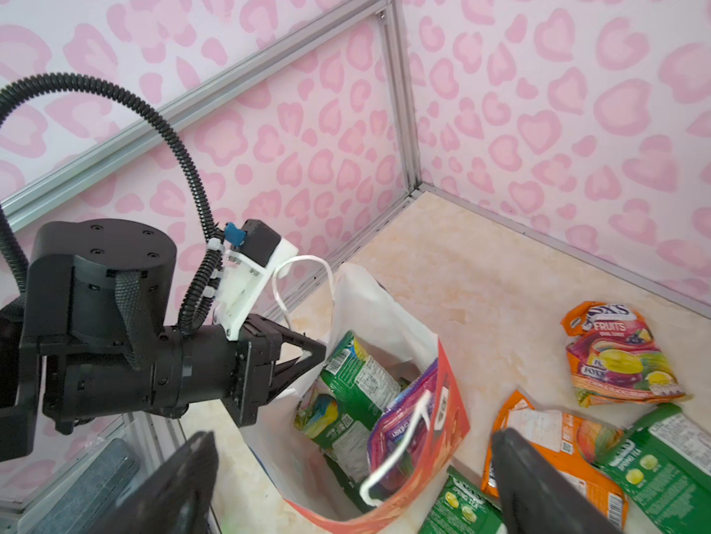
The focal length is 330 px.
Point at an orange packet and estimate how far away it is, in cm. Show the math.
Position in the image: (621, 370)
Endpoints: (569, 362), (657, 346)
Size in pixels = √((657 − 569)² + (362 − 346)²) = 89 px
Actual size ≈ 11.9 cm
Distance from the camera = focal length × actual size ÷ size in pixels = 330 × 11.9 ÷ 89 = 44.1 cm
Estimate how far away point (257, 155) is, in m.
0.605
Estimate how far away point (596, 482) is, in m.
0.385
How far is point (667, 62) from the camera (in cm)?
39.1
